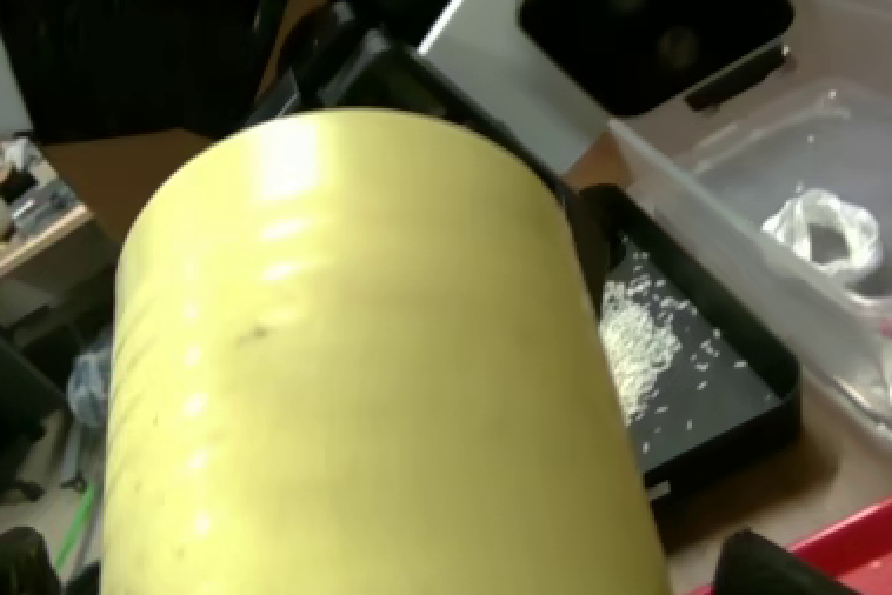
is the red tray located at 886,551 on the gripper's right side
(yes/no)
Yes
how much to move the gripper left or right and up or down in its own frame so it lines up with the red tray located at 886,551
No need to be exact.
9 inches to the right; 7 inches down.
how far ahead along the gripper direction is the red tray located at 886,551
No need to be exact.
Approx. 7 inches.
